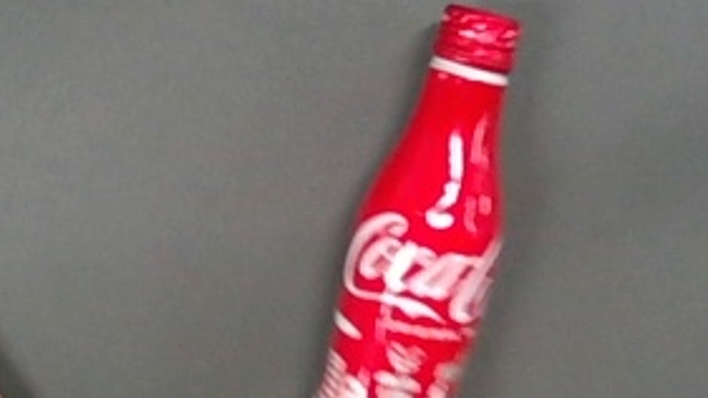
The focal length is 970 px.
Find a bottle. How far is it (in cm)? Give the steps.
Pixel: (424, 245)
Endpoints: (348, 247), (489, 285)
Span in pixels = sqrt((489 - 348)^2 + (285 - 247)^2) = 146 px
Real span: about 5.1 cm
Depth = focal length * real span / span in pixels = 970 * 5.1 / 146 = 33.9 cm
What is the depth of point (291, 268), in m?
0.380
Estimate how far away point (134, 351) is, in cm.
38.6
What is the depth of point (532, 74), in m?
0.363
